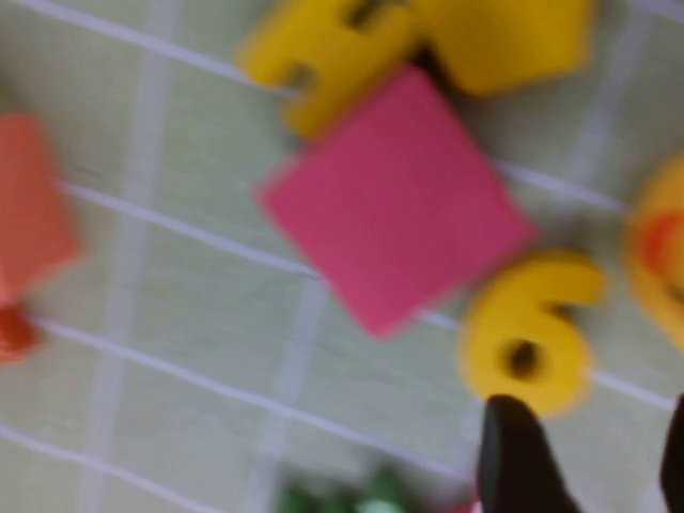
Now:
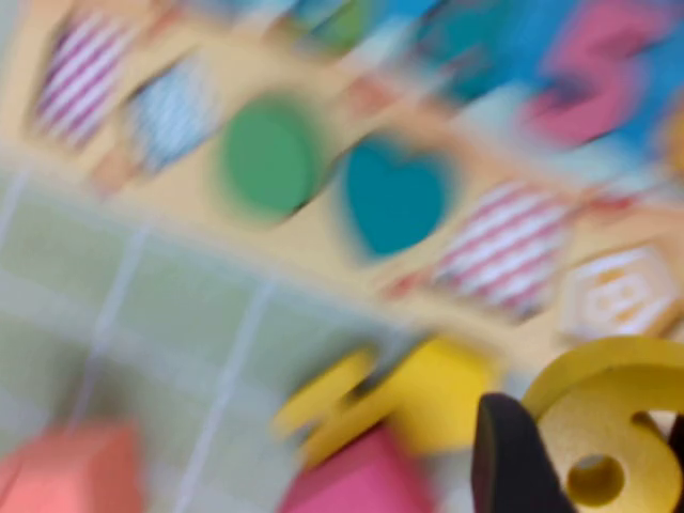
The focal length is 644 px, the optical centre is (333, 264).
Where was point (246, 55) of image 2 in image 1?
out of view
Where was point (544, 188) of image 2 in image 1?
out of view
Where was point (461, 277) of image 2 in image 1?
out of view
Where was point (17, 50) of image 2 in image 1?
out of view
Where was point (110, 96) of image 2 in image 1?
out of view
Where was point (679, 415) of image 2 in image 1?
on the gripper
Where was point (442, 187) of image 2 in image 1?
out of view
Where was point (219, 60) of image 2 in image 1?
out of view
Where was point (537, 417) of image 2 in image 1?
on the gripper
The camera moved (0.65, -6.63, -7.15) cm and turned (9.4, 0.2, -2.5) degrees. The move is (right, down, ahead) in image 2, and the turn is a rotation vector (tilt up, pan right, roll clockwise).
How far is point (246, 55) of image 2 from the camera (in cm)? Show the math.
Match in image 1: out of view, so can't triangulate
Depth ≈ 22.7 cm
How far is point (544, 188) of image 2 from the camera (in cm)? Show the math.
Match in image 1: out of view, so can't triangulate
Depth ≈ 21.3 cm
